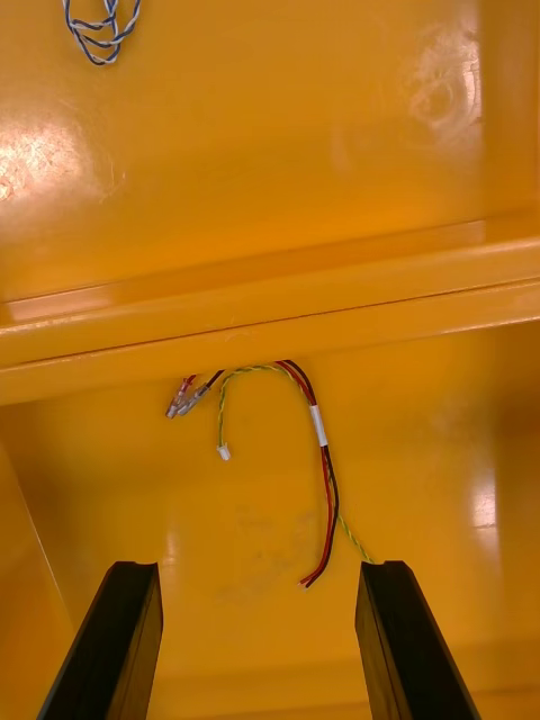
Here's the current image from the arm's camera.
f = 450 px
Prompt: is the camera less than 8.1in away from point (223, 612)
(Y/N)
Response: N.

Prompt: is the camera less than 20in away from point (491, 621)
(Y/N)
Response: Y.

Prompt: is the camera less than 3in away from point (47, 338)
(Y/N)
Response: N.

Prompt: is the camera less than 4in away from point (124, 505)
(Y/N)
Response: N.

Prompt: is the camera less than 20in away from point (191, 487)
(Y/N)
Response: Y.

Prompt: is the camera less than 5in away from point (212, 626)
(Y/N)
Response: N.

